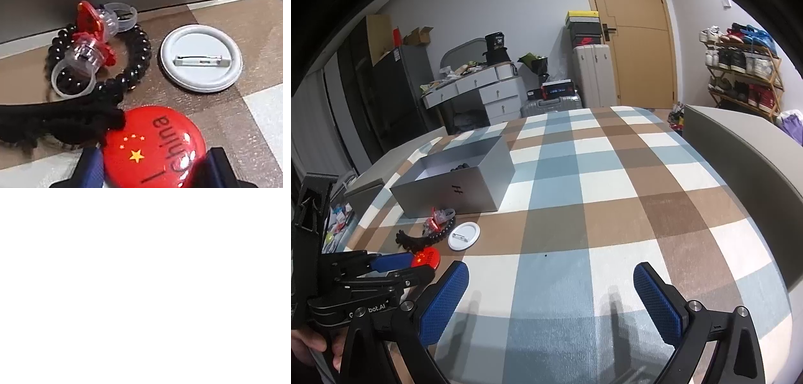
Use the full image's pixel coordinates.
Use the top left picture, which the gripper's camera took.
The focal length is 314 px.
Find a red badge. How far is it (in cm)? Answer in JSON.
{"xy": [154, 157], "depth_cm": 11.8}
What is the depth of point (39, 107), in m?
0.124
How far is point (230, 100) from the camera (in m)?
0.146
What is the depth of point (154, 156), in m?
0.118
